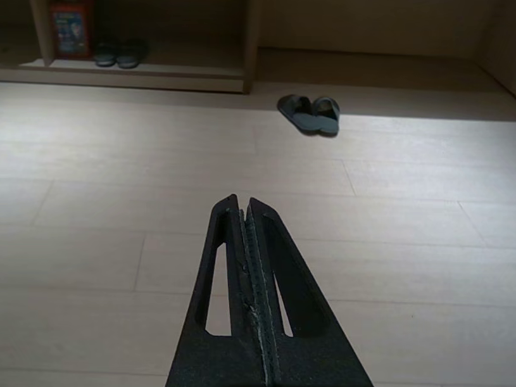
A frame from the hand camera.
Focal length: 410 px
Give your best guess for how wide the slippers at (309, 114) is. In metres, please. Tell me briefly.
0.22 m or so.
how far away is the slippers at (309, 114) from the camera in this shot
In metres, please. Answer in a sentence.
I'd say 1.55 m.
